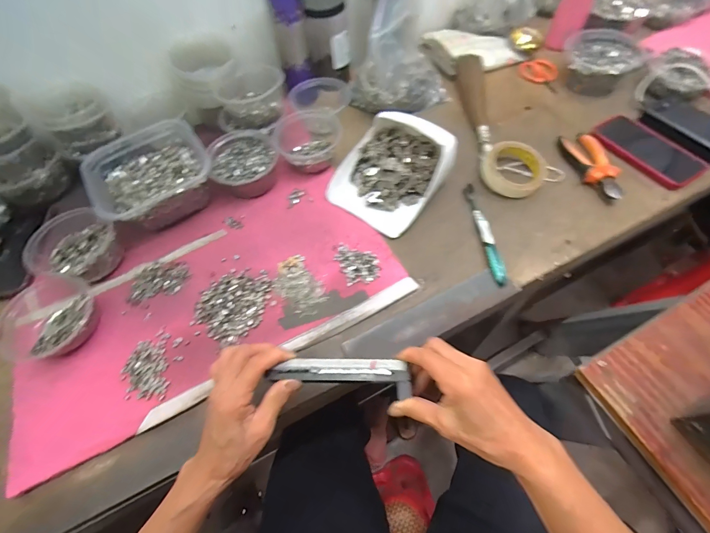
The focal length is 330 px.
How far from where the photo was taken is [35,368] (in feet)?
1.382

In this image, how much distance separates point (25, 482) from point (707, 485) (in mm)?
753

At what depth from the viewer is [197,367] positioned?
420mm

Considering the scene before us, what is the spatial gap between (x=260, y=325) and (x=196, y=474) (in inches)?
7.04

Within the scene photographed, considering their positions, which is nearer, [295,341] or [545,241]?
[295,341]

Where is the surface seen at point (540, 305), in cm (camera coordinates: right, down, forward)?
(69.4, 14.5, 124.0)

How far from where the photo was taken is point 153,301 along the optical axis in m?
0.474

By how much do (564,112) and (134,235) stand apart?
794 mm

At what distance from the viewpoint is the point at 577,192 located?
1.744 feet

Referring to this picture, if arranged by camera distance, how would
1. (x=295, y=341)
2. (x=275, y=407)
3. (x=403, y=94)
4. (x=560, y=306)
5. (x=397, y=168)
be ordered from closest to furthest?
(x=275, y=407) < (x=295, y=341) < (x=397, y=168) < (x=403, y=94) < (x=560, y=306)

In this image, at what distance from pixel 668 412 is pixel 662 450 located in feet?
0.157

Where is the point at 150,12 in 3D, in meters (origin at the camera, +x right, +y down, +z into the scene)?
(-0.459, -0.572, 0.747)

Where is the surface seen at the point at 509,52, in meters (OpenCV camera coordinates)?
(0.330, -0.458, 0.709)

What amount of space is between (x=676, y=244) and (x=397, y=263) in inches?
53.59

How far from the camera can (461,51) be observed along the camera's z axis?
2.327 feet

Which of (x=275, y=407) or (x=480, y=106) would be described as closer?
(x=275, y=407)

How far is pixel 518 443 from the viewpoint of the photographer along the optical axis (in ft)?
0.881

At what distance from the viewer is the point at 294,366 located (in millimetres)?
343

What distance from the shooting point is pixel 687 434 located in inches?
15.12

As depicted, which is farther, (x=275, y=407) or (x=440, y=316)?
(x=440, y=316)

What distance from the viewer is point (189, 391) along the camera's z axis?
16.08 inches

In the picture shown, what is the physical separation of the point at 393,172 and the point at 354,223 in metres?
0.102

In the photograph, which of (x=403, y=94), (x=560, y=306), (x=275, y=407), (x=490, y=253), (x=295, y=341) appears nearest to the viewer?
(x=275, y=407)
